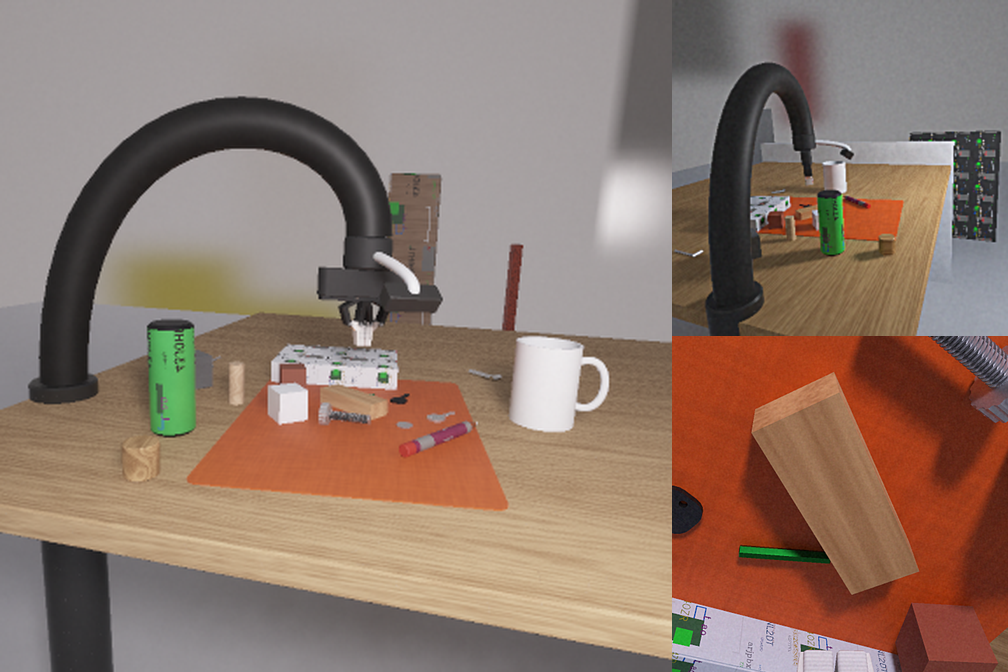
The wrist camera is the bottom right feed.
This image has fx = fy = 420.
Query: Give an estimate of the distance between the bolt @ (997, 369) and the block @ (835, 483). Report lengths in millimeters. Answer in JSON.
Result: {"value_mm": 70}
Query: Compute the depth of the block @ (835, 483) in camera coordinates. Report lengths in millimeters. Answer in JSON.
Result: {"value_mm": 166}
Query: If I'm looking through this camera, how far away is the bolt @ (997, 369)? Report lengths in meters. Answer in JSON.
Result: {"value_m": 0.148}
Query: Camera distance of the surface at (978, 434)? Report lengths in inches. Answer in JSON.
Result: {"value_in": 7.3}
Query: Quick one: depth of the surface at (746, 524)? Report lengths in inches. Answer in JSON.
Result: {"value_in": 7.9}
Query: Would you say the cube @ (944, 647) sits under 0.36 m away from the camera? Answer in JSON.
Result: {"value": true}
